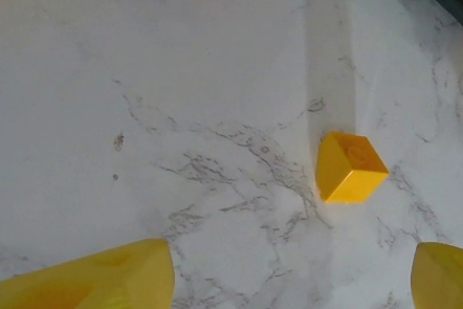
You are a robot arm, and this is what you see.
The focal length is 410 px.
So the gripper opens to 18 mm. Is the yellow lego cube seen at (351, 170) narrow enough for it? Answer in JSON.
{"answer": false}
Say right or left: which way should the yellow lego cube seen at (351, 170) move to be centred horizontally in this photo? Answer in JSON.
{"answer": "left"}
